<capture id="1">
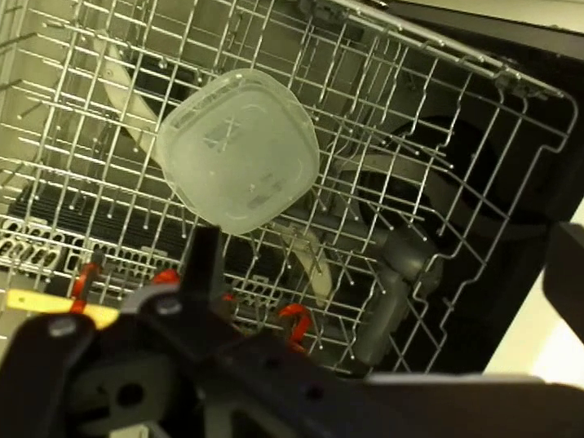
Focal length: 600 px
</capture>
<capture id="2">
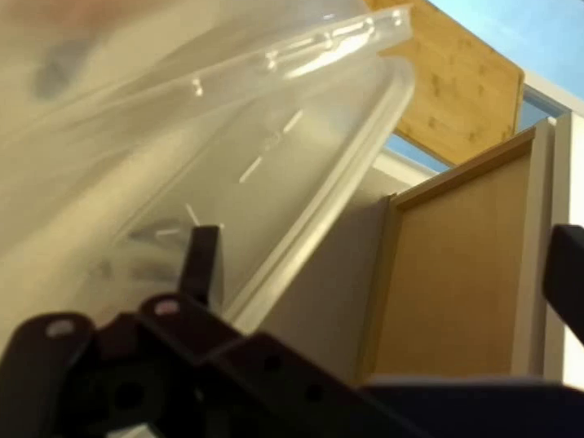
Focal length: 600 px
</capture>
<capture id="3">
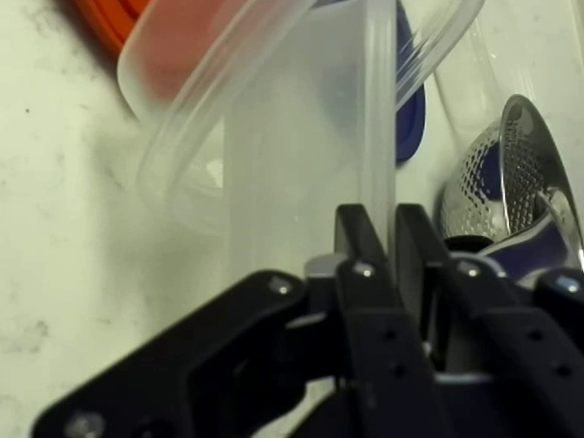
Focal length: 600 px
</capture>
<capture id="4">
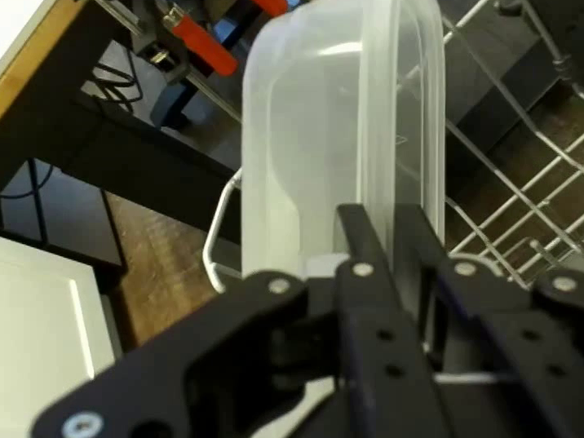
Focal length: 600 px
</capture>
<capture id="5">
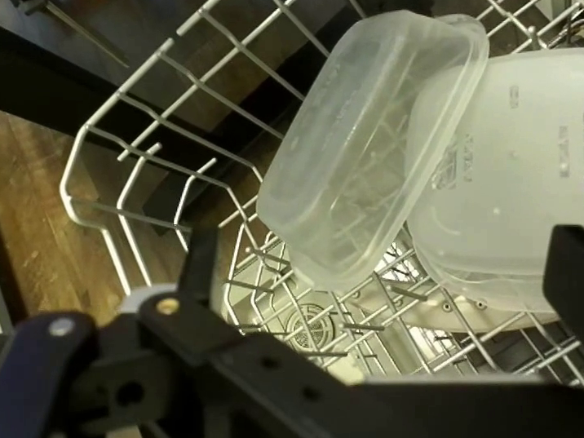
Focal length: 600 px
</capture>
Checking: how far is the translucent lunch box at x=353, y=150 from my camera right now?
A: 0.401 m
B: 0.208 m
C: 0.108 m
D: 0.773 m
A: 0.401 m
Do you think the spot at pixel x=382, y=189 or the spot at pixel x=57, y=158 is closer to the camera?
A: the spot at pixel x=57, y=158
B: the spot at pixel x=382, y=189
B: the spot at pixel x=382, y=189
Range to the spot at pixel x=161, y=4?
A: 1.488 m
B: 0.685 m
A: 1.488 m
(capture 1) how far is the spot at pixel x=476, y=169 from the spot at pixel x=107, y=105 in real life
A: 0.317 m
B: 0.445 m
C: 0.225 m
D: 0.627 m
B: 0.445 m
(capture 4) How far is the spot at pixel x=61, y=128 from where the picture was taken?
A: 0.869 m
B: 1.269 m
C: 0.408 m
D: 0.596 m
D: 0.596 m
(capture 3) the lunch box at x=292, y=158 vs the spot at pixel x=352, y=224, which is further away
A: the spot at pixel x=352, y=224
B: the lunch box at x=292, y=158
B: the lunch box at x=292, y=158
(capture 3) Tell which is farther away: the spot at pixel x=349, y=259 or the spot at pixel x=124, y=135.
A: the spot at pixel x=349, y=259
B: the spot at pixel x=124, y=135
B: the spot at pixel x=124, y=135
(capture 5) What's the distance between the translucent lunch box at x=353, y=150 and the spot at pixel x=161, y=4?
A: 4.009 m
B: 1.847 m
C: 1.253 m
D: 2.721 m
C: 1.253 m
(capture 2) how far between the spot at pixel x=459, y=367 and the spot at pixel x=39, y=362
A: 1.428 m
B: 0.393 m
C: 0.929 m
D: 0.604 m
D: 0.604 m
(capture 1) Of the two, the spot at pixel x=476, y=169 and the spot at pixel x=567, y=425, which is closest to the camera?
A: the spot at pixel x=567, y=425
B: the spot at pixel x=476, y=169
A: the spot at pixel x=567, y=425
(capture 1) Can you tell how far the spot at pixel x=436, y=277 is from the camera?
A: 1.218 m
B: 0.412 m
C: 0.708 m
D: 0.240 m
C: 0.708 m
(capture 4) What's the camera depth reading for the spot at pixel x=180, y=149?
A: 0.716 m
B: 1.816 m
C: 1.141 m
A: 0.716 m
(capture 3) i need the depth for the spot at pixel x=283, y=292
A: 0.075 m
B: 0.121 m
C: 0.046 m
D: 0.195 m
B: 0.121 m
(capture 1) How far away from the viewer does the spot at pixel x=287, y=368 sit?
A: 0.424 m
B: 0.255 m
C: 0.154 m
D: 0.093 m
D: 0.093 m
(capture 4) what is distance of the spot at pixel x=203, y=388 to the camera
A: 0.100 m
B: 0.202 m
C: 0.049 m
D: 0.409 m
A: 0.100 m
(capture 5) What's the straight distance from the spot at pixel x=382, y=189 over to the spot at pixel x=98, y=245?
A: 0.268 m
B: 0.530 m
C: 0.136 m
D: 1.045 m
D: 1.045 m
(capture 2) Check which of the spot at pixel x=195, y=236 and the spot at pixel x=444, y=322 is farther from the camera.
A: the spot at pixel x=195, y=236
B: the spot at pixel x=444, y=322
B: the spot at pixel x=444, y=322
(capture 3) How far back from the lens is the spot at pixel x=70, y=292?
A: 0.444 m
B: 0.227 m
B: 0.227 m
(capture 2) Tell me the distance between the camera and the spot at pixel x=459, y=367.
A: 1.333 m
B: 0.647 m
B: 0.647 m
